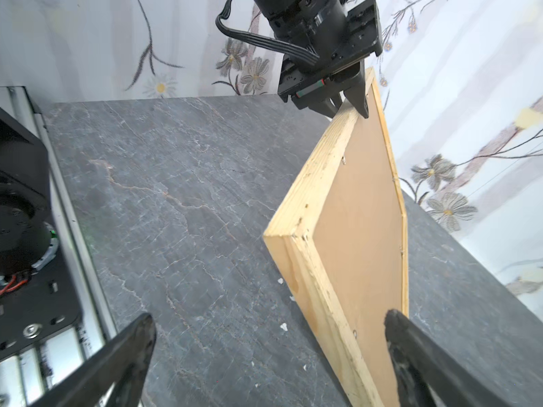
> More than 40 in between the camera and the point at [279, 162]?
no
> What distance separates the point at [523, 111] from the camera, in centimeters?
It's about 48.7 cm away.
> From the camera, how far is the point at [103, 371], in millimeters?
It's 73 mm away.
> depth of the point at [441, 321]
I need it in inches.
Its depth is about 16.7 in.
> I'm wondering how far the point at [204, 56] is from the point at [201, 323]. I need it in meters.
About 0.557 m.
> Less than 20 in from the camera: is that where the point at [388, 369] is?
yes
